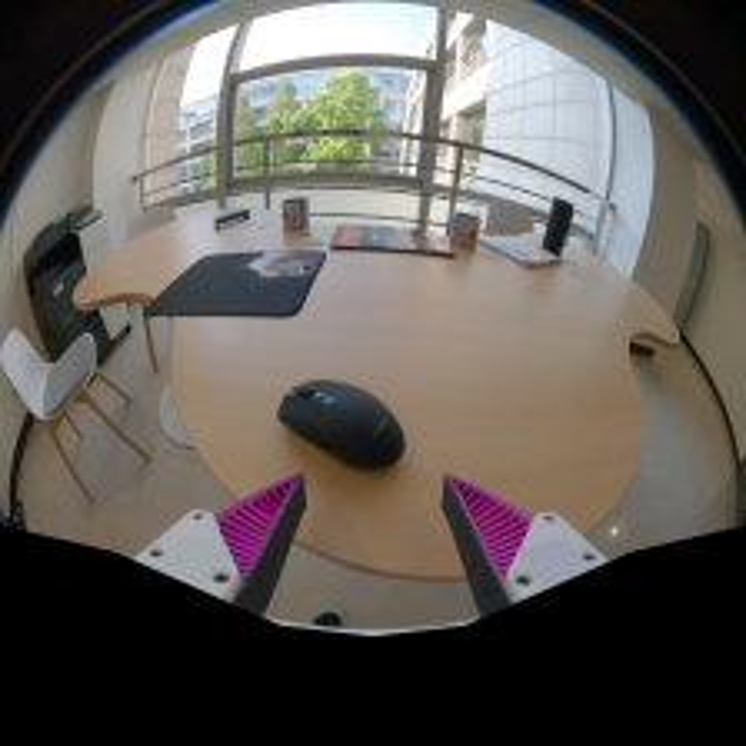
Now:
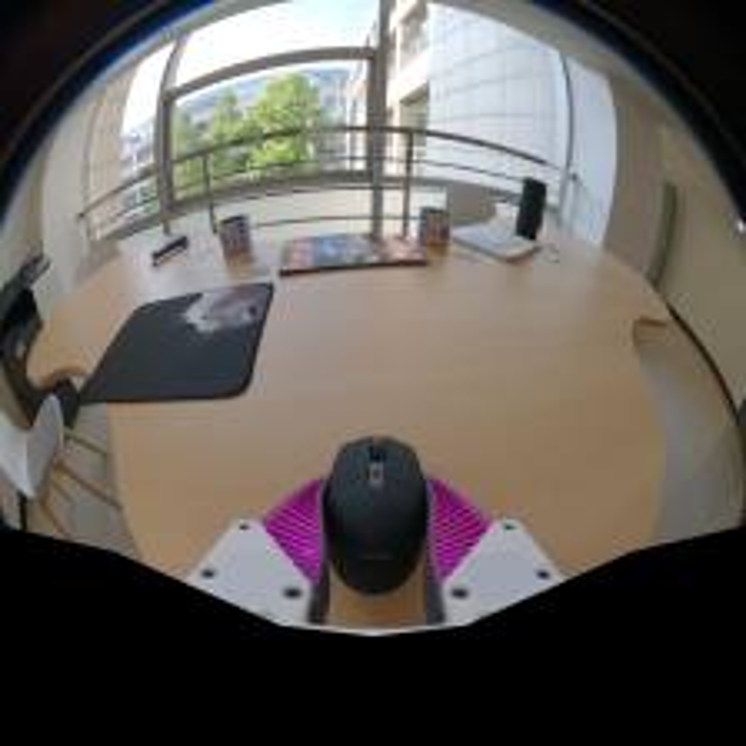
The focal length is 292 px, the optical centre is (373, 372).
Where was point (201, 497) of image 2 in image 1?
[247, 373]
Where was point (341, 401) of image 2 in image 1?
[367, 329]
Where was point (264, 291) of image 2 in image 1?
[318, 256]
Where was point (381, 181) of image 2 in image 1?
[430, 189]
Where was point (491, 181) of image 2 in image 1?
[534, 202]
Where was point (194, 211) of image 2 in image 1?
[250, 192]
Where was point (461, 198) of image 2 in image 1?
[500, 212]
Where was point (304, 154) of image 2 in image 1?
[360, 154]
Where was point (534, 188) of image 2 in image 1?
[561, 207]
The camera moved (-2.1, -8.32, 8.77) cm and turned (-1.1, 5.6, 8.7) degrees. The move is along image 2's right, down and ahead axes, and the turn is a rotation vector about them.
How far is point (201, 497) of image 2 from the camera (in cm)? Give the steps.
Match in image 1: (247, 373)
Lens distortion: too large to triangulate
Estimated depth ≈ 18.9 cm
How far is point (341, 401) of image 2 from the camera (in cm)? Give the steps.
Match in image 1: (367, 329)
Lens distortion: small
With the camera's turn undone = (367, 329) rotated by (1.1, -5.6, -8.7) degrees = (331, 327)
Shift in y = 327 - 401 = -74 px
Pixels from centre = 327 - 372 = -45 px
Depth = (focal length × move down - pixels from centre × move ahead) / shift = (292 × (-8.32) - (-45) × 8.77) / (-74) = (-2429.44 - (-394.65)) / (-74) = -2034.79 / (-74) = 27.5 cm
